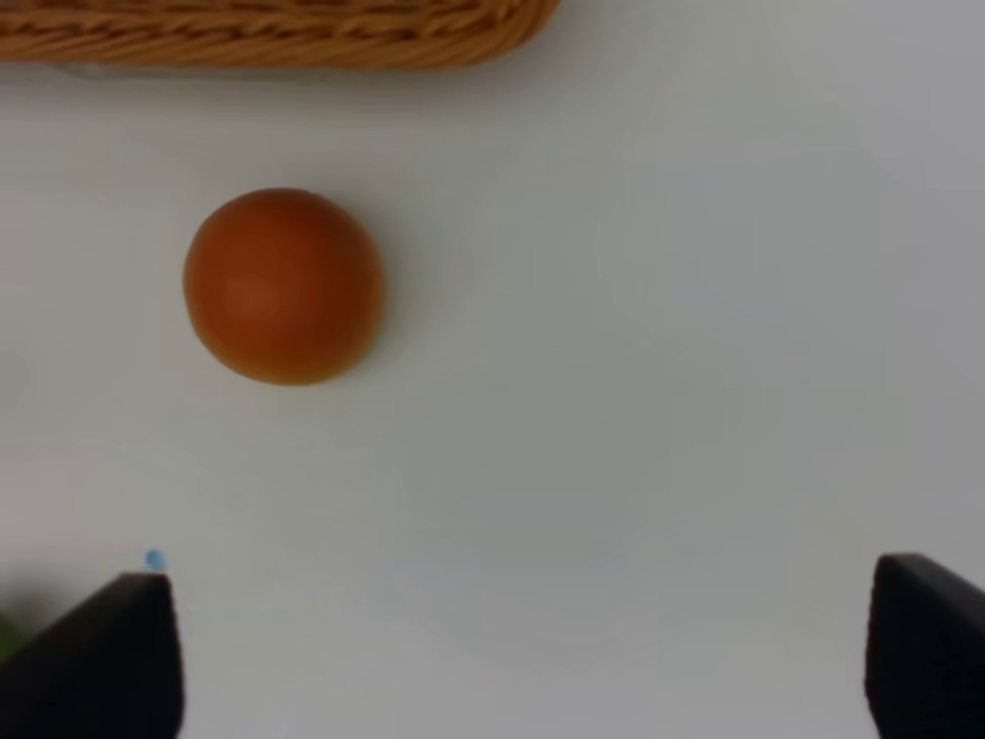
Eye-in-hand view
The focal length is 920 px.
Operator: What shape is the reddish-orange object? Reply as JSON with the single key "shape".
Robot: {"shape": "round"}
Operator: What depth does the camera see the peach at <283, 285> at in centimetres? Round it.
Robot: 29
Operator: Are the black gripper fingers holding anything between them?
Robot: No, nothing is between them.
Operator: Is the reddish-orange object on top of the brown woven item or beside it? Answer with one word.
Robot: Beside
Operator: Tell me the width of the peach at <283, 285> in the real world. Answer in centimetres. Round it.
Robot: 7
